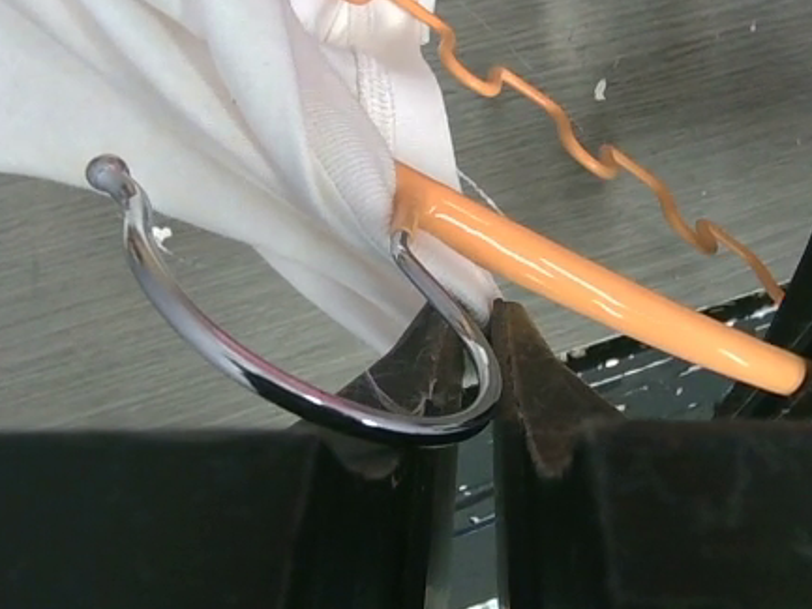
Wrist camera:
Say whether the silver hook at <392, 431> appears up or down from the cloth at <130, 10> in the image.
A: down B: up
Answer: A: down
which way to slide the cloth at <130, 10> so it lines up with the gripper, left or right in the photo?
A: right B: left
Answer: A: right
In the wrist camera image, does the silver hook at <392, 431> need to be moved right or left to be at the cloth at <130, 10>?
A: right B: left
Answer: B: left
